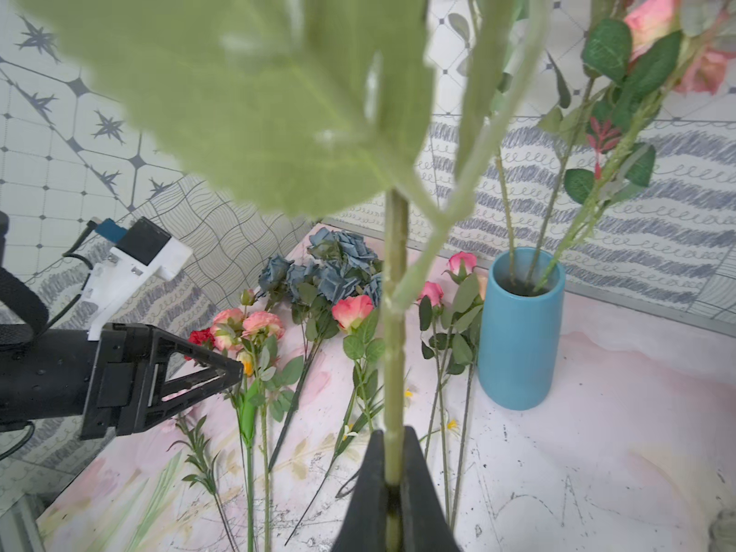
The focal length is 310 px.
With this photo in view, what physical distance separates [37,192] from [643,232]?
865mm

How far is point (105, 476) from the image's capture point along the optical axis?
53.4 centimetres

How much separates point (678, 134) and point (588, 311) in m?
0.26

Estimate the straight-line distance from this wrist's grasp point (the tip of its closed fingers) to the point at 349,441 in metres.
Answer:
0.40

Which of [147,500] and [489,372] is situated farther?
[147,500]

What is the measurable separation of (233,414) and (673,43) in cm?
66.2

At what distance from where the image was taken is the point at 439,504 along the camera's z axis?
67 mm

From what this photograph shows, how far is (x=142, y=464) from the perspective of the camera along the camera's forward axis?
1.738 ft

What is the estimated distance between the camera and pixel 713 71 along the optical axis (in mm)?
188

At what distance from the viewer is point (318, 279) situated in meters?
0.65

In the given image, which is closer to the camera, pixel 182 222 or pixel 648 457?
pixel 648 457

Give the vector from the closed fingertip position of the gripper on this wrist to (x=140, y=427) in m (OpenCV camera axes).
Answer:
(-0.165, 0.050, 0.133)

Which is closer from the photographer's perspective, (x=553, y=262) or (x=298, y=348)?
(x=553, y=262)

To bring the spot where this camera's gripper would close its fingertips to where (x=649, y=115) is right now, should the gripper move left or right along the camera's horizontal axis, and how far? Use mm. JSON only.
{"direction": "right", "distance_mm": 197}

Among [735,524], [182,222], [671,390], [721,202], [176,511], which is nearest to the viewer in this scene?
[735,524]

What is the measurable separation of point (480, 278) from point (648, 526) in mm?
369

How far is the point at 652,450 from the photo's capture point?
350 millimetres

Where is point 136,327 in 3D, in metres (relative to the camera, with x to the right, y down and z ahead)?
(-0.172, 0.036, 0.243)

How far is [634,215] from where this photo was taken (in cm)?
40.5

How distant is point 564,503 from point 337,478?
28.1 cm

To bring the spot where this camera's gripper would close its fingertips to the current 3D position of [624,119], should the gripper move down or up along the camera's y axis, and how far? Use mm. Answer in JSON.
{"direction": "up", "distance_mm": 158}

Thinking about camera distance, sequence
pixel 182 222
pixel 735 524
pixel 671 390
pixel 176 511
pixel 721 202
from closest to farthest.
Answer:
pixel 735 524, pixel 721 202, pixel 671 390, pixel 176 511, pixel 182 222

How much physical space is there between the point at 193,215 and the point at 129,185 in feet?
0.37

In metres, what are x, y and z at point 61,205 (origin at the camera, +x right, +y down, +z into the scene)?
(-0.458, -0.099, 0.493)

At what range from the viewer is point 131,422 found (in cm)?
22.6

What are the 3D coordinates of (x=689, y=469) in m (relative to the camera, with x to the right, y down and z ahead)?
(0.365, 0.205, 0.329)

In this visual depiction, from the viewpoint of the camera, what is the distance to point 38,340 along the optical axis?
0.22 m
